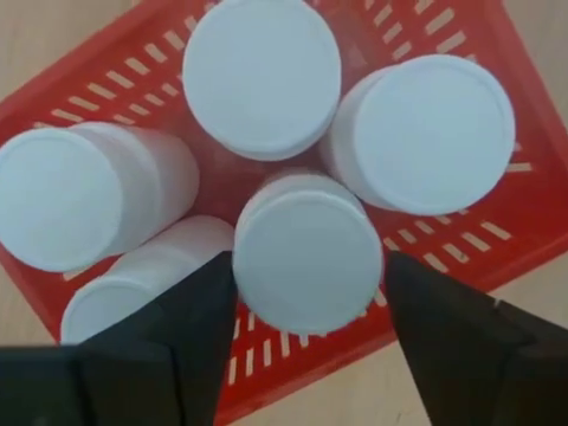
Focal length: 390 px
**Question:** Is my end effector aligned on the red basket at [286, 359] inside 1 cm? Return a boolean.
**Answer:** False

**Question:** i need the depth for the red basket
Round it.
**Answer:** In camera coordinates, the red basket has a depth of 12 cm.

